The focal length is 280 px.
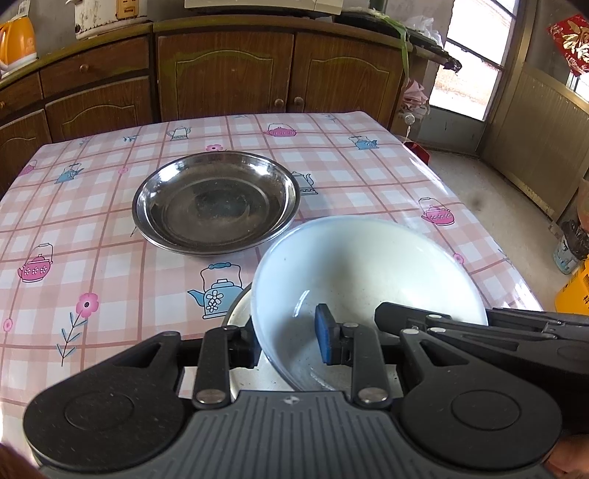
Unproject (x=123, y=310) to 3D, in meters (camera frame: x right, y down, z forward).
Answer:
(-0.167, 0.058, 0.229)

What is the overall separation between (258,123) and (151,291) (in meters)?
0.425

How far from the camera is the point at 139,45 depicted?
46.9 cm

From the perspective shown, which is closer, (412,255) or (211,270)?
(412,255)

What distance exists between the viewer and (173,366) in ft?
0.246

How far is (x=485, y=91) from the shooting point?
1421 millimetres

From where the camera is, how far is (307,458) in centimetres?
4.2

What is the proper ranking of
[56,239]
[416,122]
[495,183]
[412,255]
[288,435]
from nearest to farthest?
[288,435]
[412,255]
[56,239]
[416,122]
[495,183]

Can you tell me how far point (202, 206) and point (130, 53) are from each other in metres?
0.564

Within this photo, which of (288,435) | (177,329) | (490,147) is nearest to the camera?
(288,435)

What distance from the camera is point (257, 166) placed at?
0.376 metres

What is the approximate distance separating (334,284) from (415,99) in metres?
1.062

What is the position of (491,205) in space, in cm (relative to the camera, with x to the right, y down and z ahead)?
(117.6, -27.4, 130.0)

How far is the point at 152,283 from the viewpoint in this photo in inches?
10.05

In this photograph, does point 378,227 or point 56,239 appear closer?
point 378,227

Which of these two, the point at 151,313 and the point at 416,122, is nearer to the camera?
the point at 151,313

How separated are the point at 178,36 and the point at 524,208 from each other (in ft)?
6.911

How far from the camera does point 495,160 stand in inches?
65.23

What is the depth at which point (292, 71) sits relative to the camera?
25.01 inches

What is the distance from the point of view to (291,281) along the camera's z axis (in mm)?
150

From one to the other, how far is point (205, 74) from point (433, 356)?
762 mm

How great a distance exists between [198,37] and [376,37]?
0.485 m

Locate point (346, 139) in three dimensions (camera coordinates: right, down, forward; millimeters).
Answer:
(111, -232, 526)
